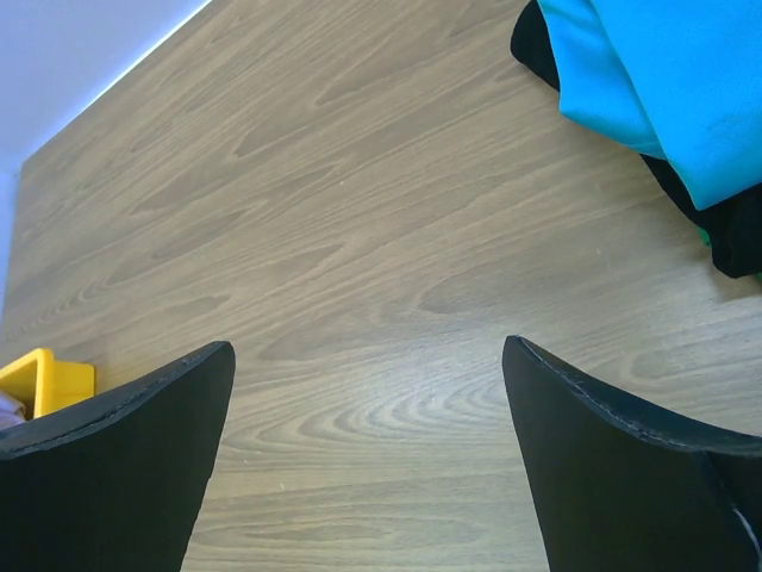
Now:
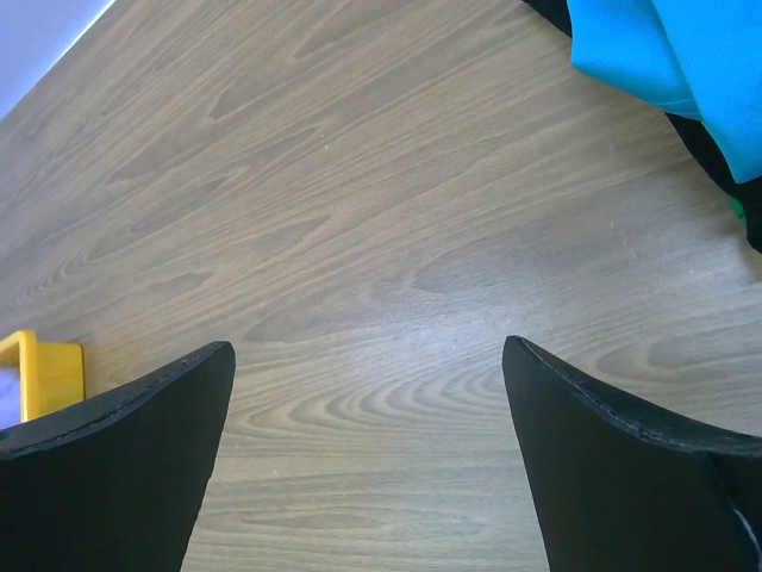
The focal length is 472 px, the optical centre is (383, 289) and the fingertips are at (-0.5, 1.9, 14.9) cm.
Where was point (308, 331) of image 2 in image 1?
[320, 350]
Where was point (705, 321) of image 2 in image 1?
[681, 336]
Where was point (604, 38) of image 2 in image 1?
[587, 93]
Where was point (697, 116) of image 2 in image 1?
[663, 155]
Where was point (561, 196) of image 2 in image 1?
[553, 226]
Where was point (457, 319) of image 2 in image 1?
[460, 337]
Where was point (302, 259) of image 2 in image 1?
[316, 283]
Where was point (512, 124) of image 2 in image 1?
[510, 165]
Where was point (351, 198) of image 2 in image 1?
[364, 228]
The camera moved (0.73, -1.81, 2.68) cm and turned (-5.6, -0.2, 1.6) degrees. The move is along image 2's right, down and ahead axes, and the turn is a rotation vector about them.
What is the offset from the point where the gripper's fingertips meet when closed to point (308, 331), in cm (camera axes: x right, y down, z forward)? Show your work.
In image 1: (320, 350)
Lens distortion: small
Without the rotation = (320, 350) rotated by (5.6, 0.2, -1.6) degrees = (323, 305)
Parallax in y = 305 - 331 = -26 px
Pixels from centre = 305 - 289 = 16 px
Depth = (focal length * move down - pixels from centre * move ahead) / parallax = (472 * (-1.81) - 16 * 2.68) / (-26) = (-854.32 - 42.88) / (-26) = -897.2 / (-26) = 34.5 cm
Right of the camera = (x - centre x) * depth / focal length = (308 - 383) * 34.5 / 472 = -5.5 cm
Down from the camera = (y - centre y) * depth / focal length = (331 - 289) * 34.5 / 472 = 3.1 cm
Offset = (right, down, depth) - fingertips = (-5.5, 3.1, 34.5) - (-0.5, 1.9, 14.9) = (-5.0, 1.2, 19.6) cm
Between the fingers? no
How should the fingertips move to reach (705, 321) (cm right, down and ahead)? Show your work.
In image 1: (681, 336)
Lens distortion: small
Without the rotation = (681, 336) rotated by (5.6, 0.2, -1.6) degrees = (683, 281)
Parallax in y = 281 - 321 = -40 px
Pixels from centre = 281 - 289 = -8 px
Depth = (focal length * move down - pixels from centre * move ahead) / parallax = (472 * (-1.81) - (-8) * 2.68) / (-40) = (-854.32 - (-21.44)) / (-40) = -832.88 / (-40) = 20.8 cm
Right of the camera: about 14.4 cm
Down from the camera: about 1.4 cm
Offset = (right, down, depth) - fingertips = (14.4, 1.4, 20.8) - (-0.5, 1.9, 14.9) = (14.9, -0.5, 5.9) cm
Between the fingers? no
